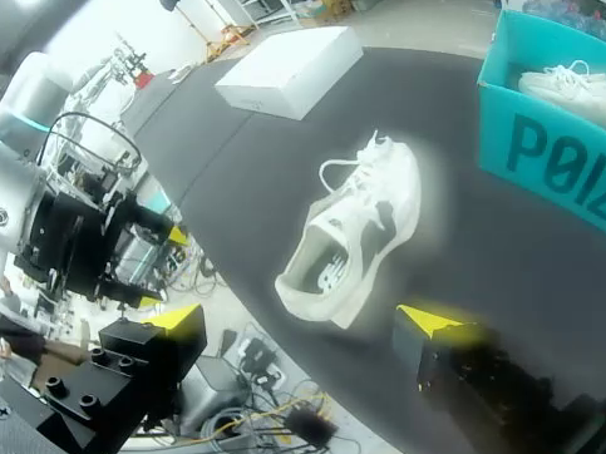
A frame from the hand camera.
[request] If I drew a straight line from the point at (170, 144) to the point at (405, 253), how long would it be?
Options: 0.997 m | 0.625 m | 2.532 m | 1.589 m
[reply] 0.997 m
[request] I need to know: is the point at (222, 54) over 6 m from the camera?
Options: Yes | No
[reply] No
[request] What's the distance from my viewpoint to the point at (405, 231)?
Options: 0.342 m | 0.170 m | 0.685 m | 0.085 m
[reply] 0.342 m
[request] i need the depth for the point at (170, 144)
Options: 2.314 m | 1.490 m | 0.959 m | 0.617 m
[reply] 0.959 m
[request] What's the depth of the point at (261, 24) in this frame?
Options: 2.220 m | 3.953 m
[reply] 3.953 m
